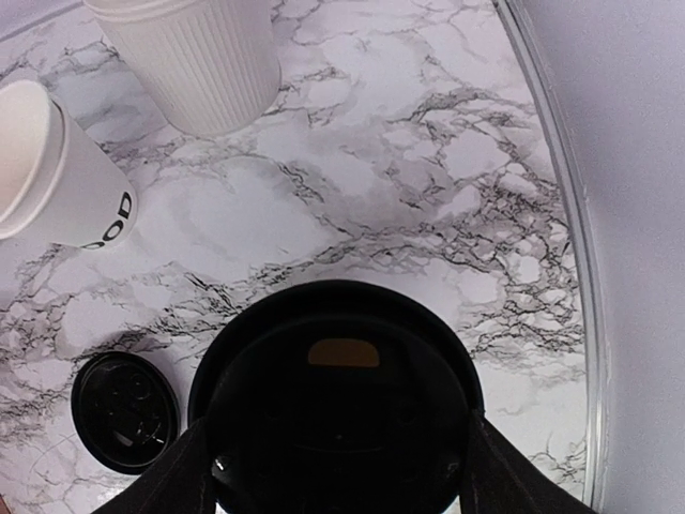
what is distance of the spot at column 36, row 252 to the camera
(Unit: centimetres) 25.0 cm.
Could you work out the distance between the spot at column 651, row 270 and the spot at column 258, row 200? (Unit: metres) 0.309 m.
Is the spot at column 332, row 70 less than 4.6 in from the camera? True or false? False.
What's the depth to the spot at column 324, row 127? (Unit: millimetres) 270 mm.
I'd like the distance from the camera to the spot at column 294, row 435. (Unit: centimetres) 9.0 cm.
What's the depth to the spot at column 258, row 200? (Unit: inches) 10.2 in.
